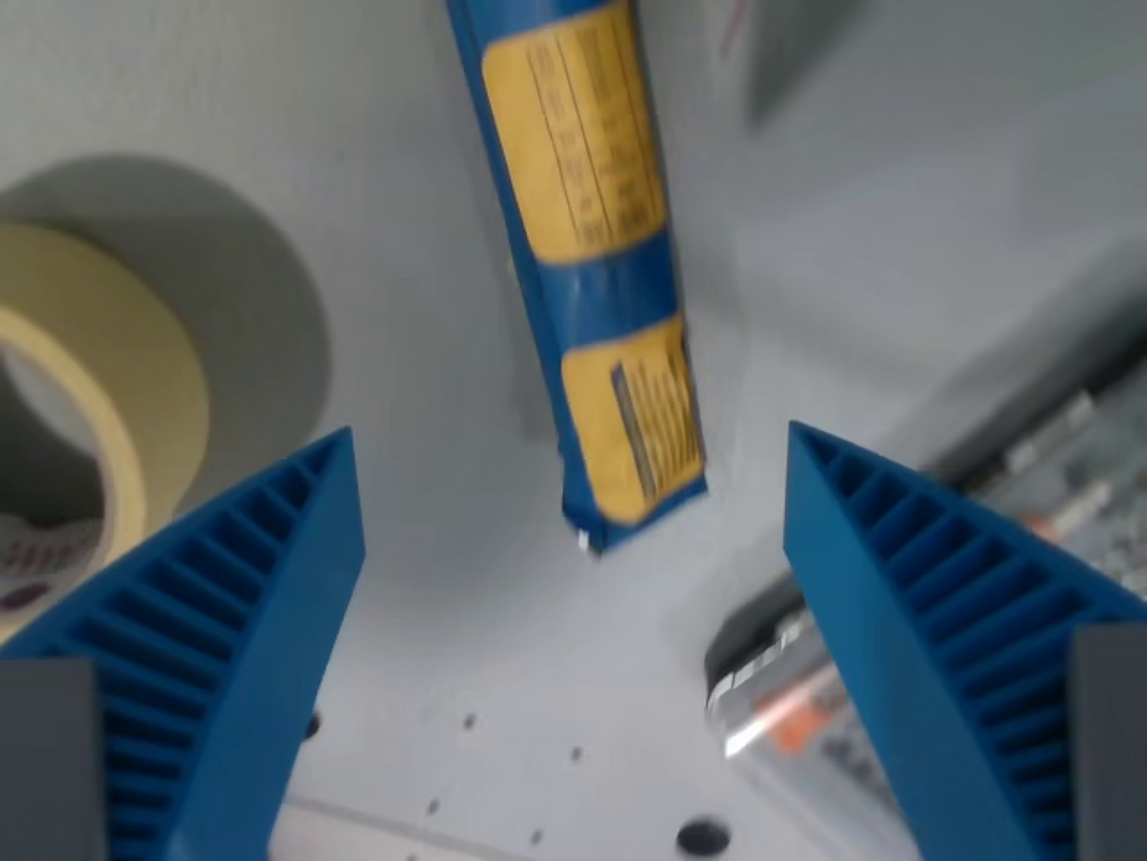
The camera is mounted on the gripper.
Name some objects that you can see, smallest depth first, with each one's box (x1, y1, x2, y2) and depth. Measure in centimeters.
- blue and yellow packet: [448, 0, 706, 551]; 23.0 cm
- beige masking tape roll: [0, 224, 210, 579]; 24.8 cm
- clear plastic package: [708, 352, 1147, 861]; 31.6 cm

